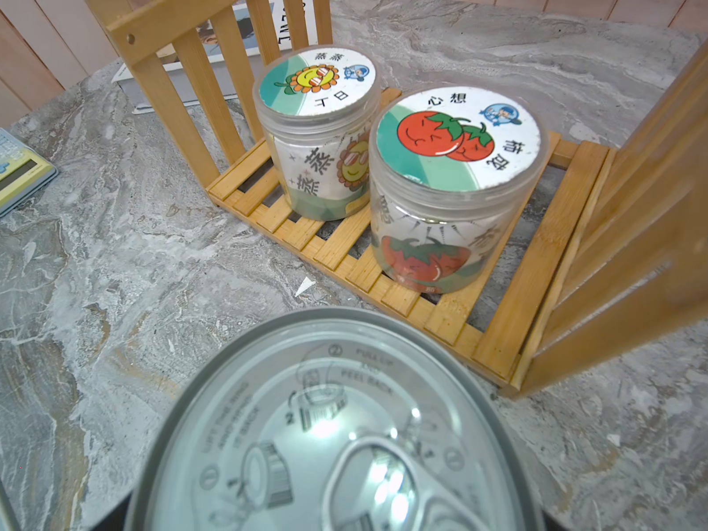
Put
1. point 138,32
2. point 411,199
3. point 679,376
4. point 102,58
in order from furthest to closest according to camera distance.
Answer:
point 102,58
point 679,376
point 138,32
point 411,199

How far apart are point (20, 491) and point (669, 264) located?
352 millimetres

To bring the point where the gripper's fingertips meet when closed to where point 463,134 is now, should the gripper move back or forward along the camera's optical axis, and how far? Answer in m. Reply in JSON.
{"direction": "forward", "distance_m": 0.055}

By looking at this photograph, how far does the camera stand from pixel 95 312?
24.0cm

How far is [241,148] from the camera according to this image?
285 mm

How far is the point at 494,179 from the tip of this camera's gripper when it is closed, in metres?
0.12

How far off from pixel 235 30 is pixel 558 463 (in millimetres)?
345

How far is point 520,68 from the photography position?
0.36 m

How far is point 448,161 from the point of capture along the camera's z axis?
0.14 m

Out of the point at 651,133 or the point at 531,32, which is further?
the point at 531,32

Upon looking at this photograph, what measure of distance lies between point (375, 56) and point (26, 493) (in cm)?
52.9

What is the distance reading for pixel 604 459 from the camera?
0.18 metres

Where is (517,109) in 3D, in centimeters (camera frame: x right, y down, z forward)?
(8.1, -7.3, 15.7)

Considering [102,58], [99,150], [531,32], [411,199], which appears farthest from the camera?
[102,58]

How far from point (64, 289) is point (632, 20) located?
71.6 centimetres

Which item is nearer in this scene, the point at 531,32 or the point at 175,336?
the point at 175,336

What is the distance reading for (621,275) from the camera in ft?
0.45

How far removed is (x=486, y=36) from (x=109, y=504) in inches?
22.98

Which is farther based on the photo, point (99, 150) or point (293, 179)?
point (99, 150)

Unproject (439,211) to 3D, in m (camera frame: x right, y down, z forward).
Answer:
(0.038, -0.023, 0.141)

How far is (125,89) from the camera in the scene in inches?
14.26

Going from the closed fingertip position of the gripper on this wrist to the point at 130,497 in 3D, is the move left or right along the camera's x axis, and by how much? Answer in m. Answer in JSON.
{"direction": "left", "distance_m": 0.040}

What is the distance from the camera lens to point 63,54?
470mm

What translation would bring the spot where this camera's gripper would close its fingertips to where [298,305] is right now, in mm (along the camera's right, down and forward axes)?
(-37, -21, 135)

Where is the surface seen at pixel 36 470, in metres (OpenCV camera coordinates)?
(-0.215, 0.130, 0.184)

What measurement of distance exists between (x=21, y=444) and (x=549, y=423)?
0.35 meters

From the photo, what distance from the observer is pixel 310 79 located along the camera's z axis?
187 millimetres
